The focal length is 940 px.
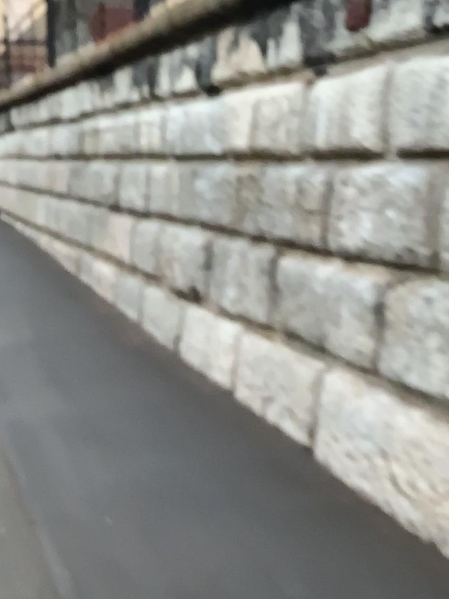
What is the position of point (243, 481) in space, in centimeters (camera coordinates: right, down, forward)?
(8, 80, 412)

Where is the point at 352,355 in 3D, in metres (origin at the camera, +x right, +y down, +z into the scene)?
(0.57, 0.25, 4.26)

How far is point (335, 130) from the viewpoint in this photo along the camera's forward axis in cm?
447

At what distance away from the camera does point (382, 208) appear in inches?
157

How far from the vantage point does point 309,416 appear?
460 centimetres

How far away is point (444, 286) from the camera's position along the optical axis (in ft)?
11.7

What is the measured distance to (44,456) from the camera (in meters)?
4.40

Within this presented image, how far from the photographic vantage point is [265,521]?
12.1 feet

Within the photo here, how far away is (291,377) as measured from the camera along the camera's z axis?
487 centimetres

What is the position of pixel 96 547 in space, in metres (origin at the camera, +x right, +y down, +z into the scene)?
(-0.47, 0.91, 3.40)

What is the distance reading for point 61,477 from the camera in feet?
13.5

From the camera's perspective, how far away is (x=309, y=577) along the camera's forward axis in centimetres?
319
